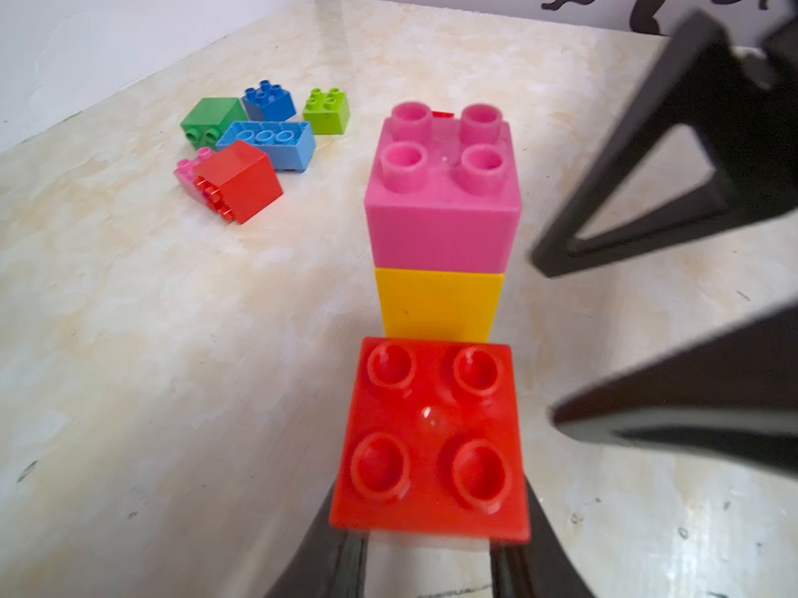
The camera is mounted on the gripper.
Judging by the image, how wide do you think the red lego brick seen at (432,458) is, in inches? 1.3 in
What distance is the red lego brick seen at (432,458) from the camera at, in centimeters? 6.3 cm
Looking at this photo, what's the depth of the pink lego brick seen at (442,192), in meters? 0.069 m
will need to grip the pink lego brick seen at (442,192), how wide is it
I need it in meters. 0.030 m
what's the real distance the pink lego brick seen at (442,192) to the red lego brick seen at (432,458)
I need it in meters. 0.047 m
